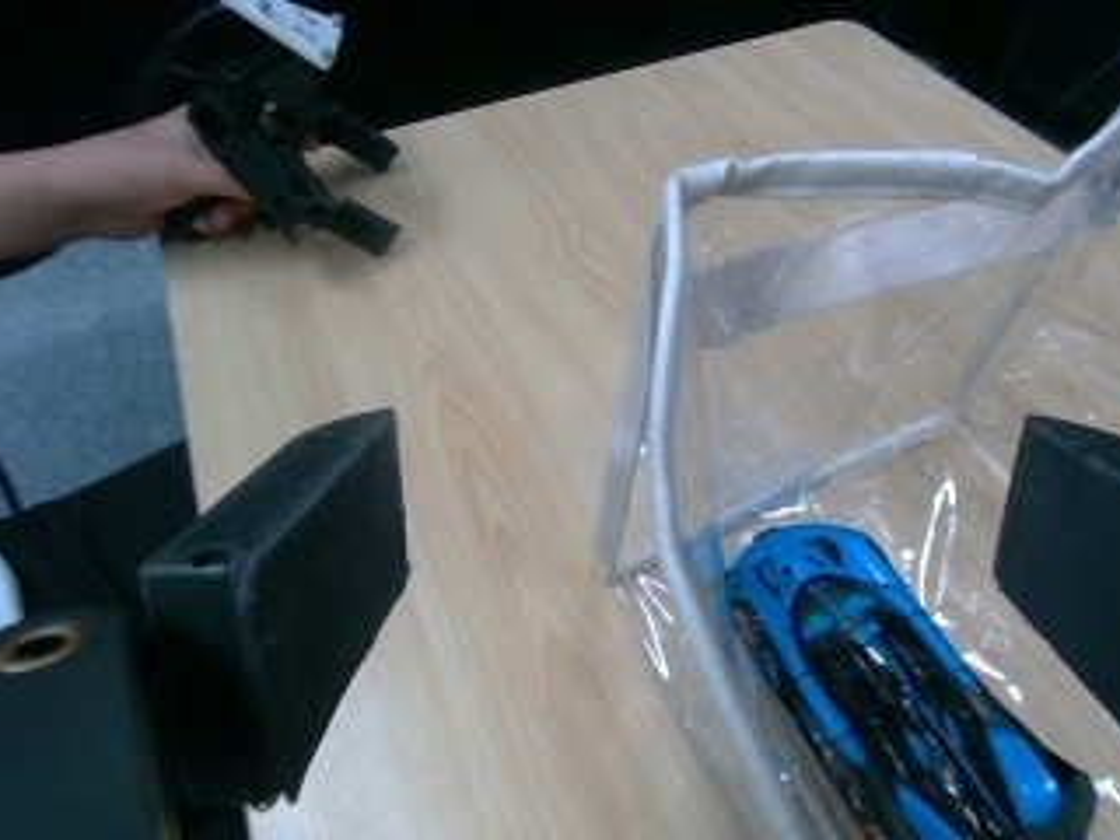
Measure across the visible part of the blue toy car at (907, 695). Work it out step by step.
Real span ≈ 6.4 cm
Endpoints: (828, 768), (955, 652)
Span in pixels = √((955 − 828)² + (768 − 652)²) = 172 px
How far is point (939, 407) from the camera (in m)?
0.397
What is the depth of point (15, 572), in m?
0.382
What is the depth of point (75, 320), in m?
1.318
